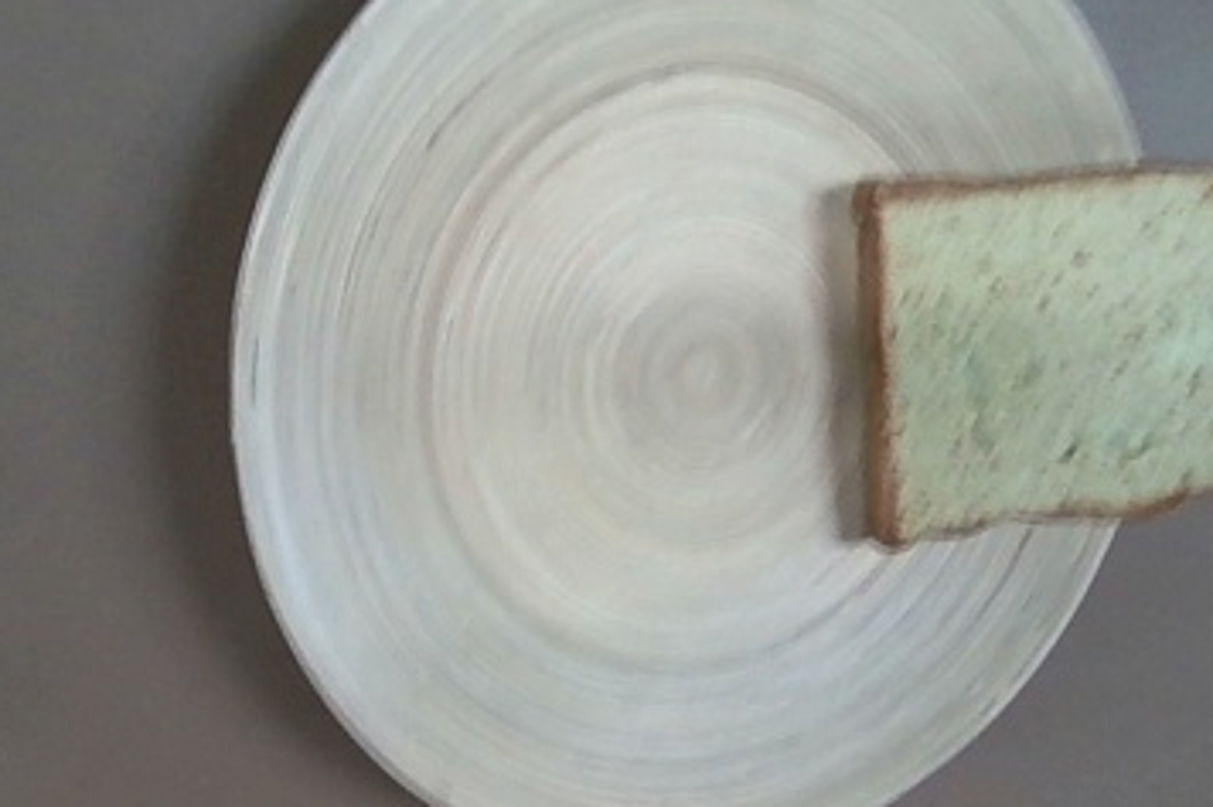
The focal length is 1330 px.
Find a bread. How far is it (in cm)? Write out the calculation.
Pixel: (1092, 338)
Edge pixels: (1081, 170), (1101, 517)
Size in pixels = √((1101 - 1081)² + (517 - 170)²) = 348 px
Actual size ≈ 11.1 cm
Depth = focal length × actual size / size in pixels = 1330 × 11.1 / 348 = 42.4 cm
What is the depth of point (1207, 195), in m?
0.401
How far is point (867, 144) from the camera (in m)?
0.409
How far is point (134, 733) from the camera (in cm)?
38.7
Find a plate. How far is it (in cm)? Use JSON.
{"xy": [546, 345], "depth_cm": 39.3}
